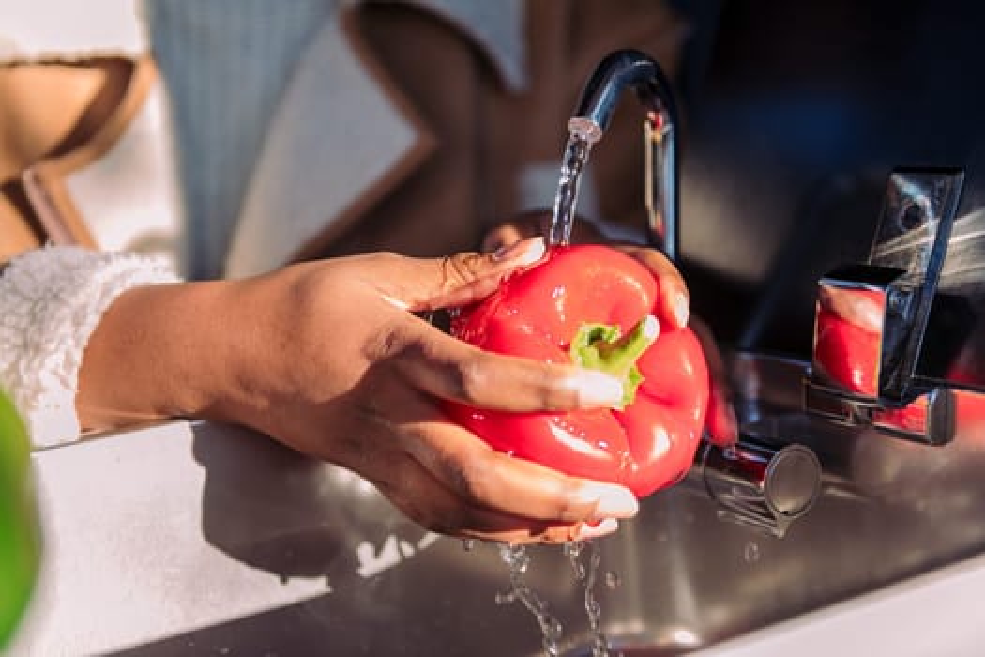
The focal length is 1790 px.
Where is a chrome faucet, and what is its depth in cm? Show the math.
Pixel: (751, 460)
Opposite edges: (608, 55), (777, 535)
Size in pixels = √((777 - 608)² + (535 - 55)²) = 509 px
Real size ≈ 17.8 cm
Depth = focal length · real size / size in pixels = 1790 · 17.8 / 509 = 62.6 cm
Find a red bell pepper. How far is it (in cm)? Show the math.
Pixel: (599, 338)
Opposite edges: (518, 273), (681, 475)
Size in pixels = √((681 - 518)² + (475 - 273)²) = 260 px
Real size ≈ 8.3 cm
Depth = focal length · real size / size in pixels = 1790 · 8.3 / 260 = 57.1 cm
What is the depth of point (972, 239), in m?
0.648
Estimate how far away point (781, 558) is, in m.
0.682
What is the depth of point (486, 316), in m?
0.568
